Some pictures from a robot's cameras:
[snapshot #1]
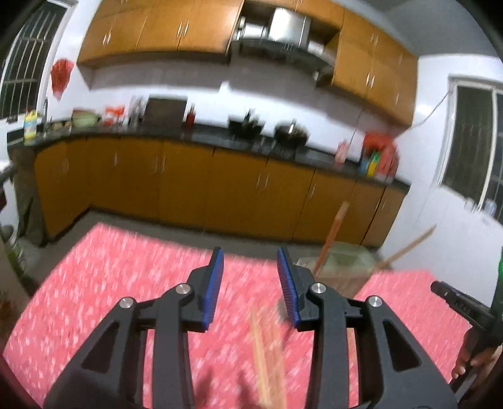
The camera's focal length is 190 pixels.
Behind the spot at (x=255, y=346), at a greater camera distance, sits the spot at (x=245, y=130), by 1.16 m.
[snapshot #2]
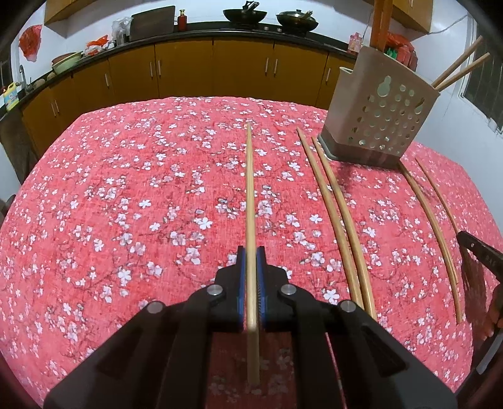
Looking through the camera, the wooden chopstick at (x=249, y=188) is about 0.16 m away.
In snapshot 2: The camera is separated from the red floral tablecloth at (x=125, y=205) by 0.14 m.
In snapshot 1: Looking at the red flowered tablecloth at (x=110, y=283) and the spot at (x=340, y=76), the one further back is the spot at (x=340, y=76).
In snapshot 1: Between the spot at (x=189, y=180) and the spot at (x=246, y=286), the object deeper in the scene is the spot at (x=189, y=180).
